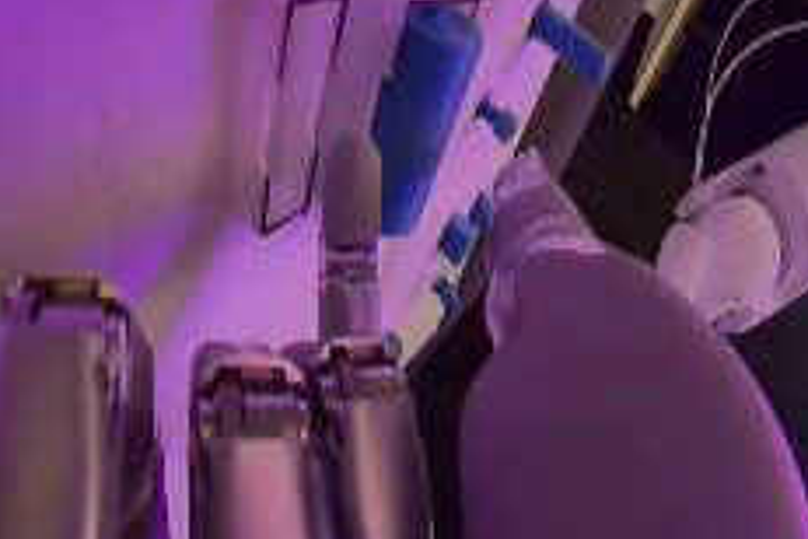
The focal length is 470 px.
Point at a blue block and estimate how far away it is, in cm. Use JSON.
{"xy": [428, 103], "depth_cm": 13.0}
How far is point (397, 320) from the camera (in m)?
0.336
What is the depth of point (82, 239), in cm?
8.6
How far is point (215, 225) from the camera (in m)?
0.124
